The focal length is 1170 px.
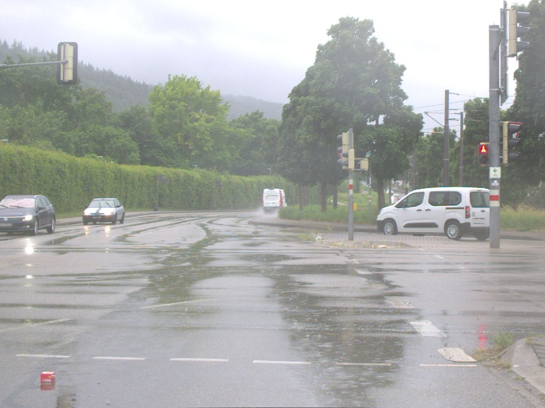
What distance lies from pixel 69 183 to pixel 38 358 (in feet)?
211

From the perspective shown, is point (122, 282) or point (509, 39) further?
point (509, 39)

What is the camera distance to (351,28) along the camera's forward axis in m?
54.3

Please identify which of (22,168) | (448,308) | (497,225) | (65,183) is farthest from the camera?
(65,183)

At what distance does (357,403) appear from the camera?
324 inches

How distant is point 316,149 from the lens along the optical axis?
5428 cm

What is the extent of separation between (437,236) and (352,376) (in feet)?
92.5

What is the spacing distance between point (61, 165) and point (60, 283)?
5368cm

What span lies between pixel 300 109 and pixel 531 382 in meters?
55.9

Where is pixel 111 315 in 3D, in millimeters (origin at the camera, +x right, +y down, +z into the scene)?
(-1921, 1326, 13933)

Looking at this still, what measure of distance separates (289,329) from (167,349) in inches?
82.2

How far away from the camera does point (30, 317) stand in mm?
13794

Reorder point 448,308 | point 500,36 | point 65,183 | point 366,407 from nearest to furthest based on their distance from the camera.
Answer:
point 366,407 < point 448,308 < point 500,36 < point 65,183

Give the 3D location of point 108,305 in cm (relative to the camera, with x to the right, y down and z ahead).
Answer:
(-211, 130, 1505)

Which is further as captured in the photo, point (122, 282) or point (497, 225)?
point (497, 225)

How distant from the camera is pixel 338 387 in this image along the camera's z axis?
8.82 meters

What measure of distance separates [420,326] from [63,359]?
435cm

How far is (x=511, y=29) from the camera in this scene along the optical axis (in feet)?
103

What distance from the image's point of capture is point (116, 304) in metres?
15.3

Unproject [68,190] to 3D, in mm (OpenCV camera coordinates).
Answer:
(-12943, -817, 73977)

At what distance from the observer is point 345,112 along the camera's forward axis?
52.6m

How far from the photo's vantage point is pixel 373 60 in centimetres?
5362

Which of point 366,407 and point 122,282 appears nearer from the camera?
point 366,407
